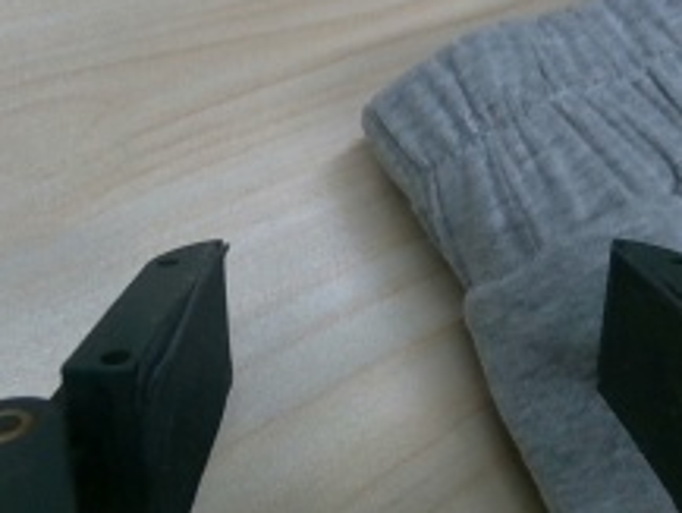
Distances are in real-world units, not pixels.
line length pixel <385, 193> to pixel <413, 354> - 0.03 meters
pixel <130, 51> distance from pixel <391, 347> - 0.08 meters
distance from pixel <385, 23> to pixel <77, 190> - 0.08 meters
